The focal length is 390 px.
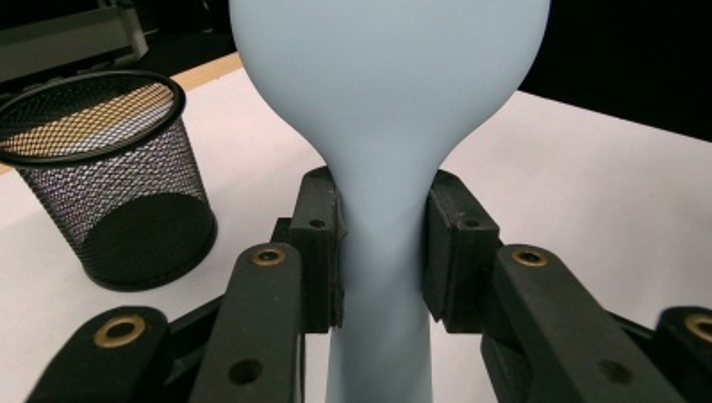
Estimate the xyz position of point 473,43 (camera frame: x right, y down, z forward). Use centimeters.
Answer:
(2.2, -3.0, 7.3)

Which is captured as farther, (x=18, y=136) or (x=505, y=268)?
(x=18, y=136)

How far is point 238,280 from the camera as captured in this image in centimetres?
6.6

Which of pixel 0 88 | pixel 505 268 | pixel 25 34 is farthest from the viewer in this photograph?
pixel 0 88

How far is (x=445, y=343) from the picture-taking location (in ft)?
0.69

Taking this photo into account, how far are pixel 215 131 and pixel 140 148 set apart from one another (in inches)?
7.21

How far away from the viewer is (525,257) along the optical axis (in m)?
0.07

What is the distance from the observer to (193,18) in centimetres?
191.6

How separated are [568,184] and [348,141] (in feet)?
0.92

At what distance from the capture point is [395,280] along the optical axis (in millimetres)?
94

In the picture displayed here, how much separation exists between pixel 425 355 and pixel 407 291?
0.02m

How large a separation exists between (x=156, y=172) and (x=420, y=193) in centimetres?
15.1

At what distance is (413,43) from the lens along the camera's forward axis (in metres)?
0.07

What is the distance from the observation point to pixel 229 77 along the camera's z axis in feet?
1.42

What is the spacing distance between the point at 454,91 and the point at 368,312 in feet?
0.18

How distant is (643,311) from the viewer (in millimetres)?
226

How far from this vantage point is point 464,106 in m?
0.08

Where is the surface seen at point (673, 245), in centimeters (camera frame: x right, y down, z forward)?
(21.7, 3.0, 26.4)

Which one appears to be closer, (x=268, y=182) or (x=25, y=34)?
(x=268, y=182)

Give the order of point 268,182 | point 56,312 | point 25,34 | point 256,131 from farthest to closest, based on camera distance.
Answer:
point 25,34 → point 256,131 → point 268,182 → point 56,312

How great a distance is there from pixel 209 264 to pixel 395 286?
0.595 ft

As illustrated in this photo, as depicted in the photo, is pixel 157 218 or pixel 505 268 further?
pixel 157 218

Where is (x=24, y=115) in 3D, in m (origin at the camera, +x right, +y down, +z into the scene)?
(-0.170, -0.044, 0.196)
